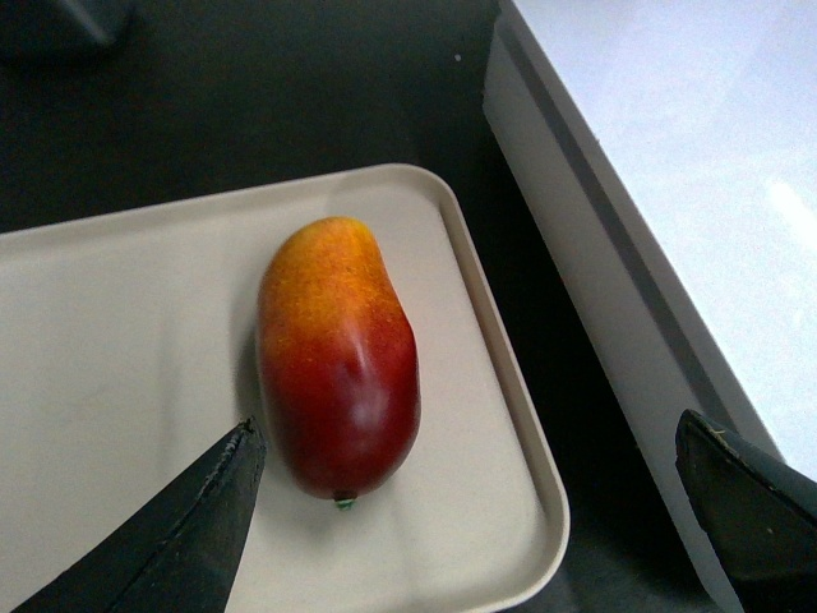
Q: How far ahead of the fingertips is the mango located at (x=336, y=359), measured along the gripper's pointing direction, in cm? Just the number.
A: 7.1
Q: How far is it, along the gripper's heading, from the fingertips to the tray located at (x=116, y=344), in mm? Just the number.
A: 127
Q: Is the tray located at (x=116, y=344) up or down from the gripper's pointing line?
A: down
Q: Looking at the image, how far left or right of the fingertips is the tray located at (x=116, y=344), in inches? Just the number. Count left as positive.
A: +6.0
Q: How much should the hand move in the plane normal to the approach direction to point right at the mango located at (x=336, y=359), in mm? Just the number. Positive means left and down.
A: +38, +33
